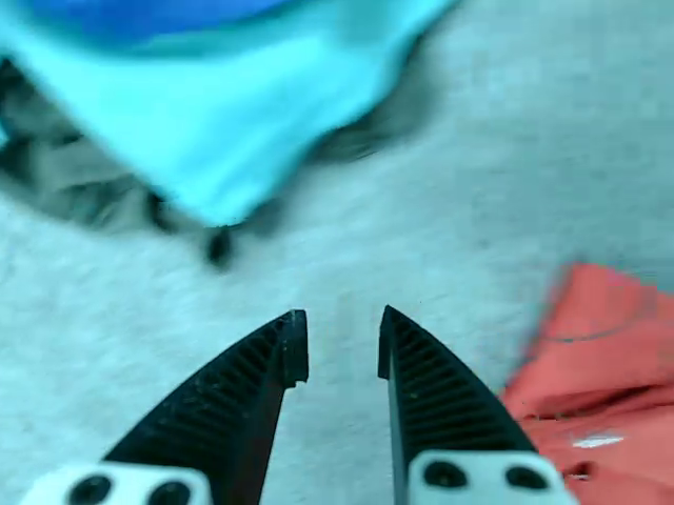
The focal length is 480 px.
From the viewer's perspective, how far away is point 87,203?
0.662 feet

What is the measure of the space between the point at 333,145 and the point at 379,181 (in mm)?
25

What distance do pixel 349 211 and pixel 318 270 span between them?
0.031 m

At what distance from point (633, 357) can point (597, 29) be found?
141 mm

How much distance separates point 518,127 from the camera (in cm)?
19.5

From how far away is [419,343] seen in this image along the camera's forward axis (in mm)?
112

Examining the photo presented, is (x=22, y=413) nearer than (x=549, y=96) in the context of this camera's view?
No

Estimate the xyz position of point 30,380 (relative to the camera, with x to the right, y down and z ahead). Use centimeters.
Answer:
(-14.4, 6.5, 23.5)

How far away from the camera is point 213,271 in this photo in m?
0.215

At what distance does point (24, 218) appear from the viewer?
0.206 m

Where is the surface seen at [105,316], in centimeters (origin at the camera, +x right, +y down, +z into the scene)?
(-10.1, 3.2, 22.3)

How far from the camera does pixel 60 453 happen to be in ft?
0.826

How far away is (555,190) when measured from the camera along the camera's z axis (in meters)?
0.203

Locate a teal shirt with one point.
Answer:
[243, 117]

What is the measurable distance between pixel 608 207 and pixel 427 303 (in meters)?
0.087

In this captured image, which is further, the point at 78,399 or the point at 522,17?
the point at 78,399

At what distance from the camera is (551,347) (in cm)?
22.3
